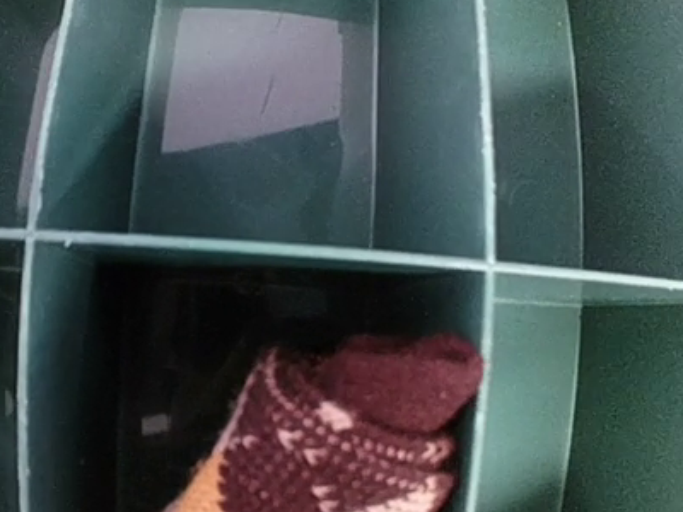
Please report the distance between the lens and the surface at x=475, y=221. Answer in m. 0.080
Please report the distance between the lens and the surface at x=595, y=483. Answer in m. 0.131
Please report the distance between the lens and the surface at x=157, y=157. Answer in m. 0.135
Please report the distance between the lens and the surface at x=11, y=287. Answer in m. 0.125
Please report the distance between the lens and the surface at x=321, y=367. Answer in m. 0.075
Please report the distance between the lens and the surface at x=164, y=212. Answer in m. 0.135
